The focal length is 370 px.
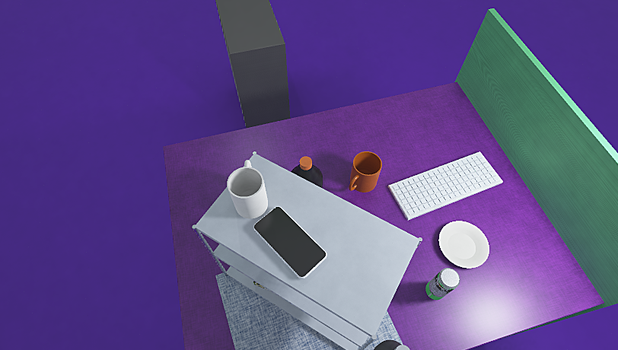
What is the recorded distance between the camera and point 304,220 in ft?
2.552

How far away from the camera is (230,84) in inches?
105.14

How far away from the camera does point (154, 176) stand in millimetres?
2279

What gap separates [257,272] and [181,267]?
31.5 cm

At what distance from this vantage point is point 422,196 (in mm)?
1182

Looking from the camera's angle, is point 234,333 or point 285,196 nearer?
point 285,196

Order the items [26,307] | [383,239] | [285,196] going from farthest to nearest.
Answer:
[26,307]
[285,196]
[383,239]

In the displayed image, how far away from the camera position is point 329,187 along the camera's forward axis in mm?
1219

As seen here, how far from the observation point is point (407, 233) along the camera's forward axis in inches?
30.00

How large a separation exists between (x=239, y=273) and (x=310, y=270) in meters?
0.407

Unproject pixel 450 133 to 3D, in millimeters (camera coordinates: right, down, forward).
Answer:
(508, -149, 1333)

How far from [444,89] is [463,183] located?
0.433 m

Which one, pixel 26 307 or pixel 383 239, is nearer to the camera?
pixel 383 239

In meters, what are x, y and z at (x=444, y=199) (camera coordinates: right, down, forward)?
(0.433, 0.079, 1.180)

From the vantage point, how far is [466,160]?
1252 mm

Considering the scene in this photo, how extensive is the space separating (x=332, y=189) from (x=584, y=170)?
0.702m

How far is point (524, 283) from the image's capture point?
105.7 centimetres

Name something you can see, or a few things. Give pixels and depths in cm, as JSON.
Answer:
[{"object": "mug", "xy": [248, 186], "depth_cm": 79.7}, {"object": "can", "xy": [442, 284], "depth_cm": 92.7}, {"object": "phone", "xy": [290, 242], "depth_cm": 74.4}]
